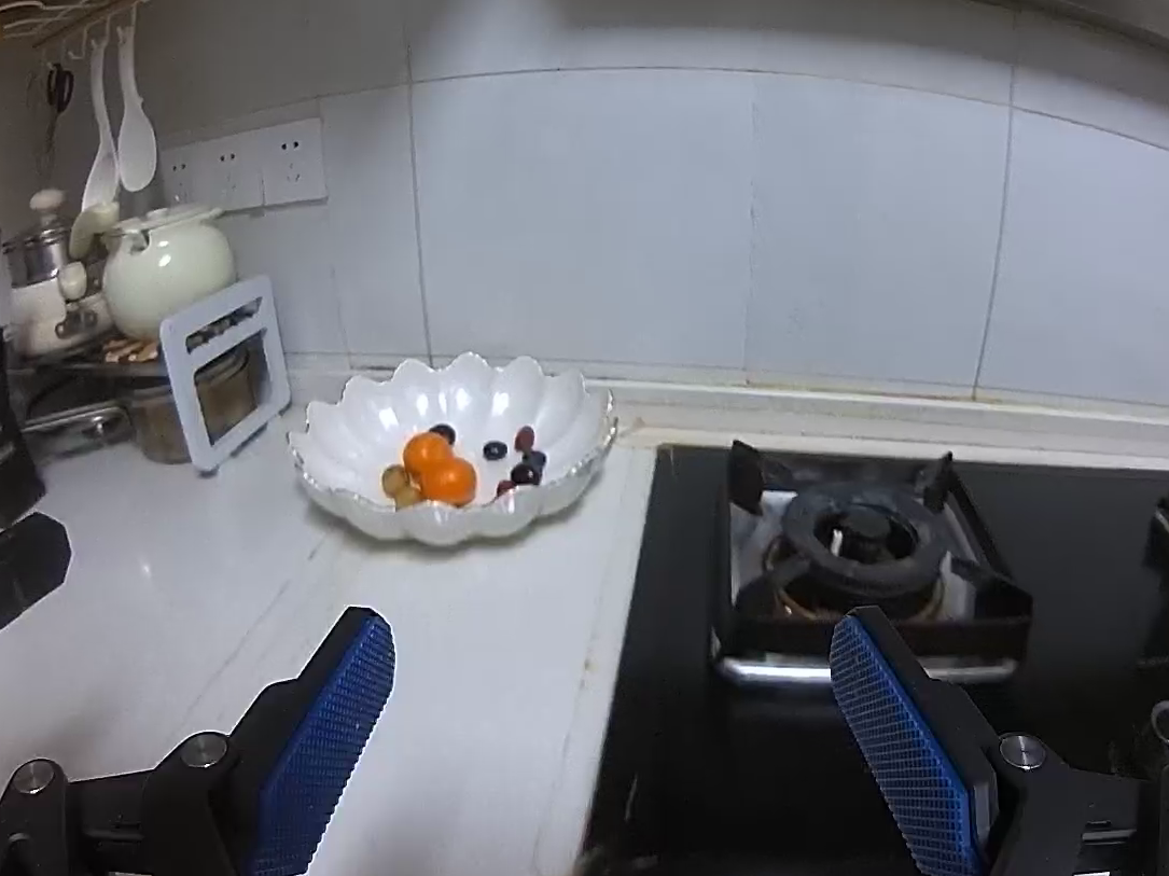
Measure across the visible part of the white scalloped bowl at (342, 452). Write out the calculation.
Physical size ≈ 27.2 cm
Edge pixels: (298, 474), (616, 423)
Size in pixels = √((616 - 298)² + (474 - 423)²) = 322 px
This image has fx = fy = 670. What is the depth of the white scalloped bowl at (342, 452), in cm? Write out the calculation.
Depth = focal length × physical size / size in pixels = 670 × 27.2 / 322 = 56.6 cm
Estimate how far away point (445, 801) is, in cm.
29.8
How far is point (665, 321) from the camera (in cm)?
65.9
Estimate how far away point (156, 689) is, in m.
0.341
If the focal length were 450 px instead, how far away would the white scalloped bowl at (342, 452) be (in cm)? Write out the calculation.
Depth = focal length × physical size / size in pixels = 450 × 27.2 / 322 = 38.0 cm
